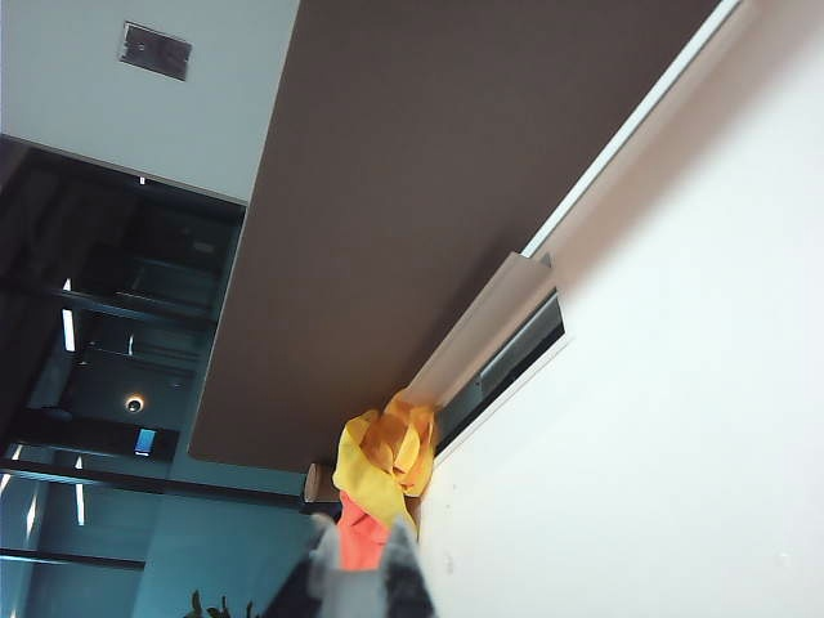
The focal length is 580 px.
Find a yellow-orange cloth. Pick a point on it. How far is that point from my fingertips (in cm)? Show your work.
Where the fingertips would meet: pixel (364, 535), depth ~ 9.6 cm
Yellow-orange cloth: pixel (384, 449), depth ~ 93.8 cm
Forward = object depth - fingertip depth = 93.8 - 9.6 = 84.2 cm
Right of the fingertips ~ -4.7 cm
Down from the fingertips ~ 19.2 cm
Total distance = sqrt(forward**2 + right**2 + down**2) = sqrt(84.2**2 + (-4.7)**2 + 19.2**2) = 86.5 cm
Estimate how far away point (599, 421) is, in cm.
54.2
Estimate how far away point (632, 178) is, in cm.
57.4
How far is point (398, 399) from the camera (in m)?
0.94
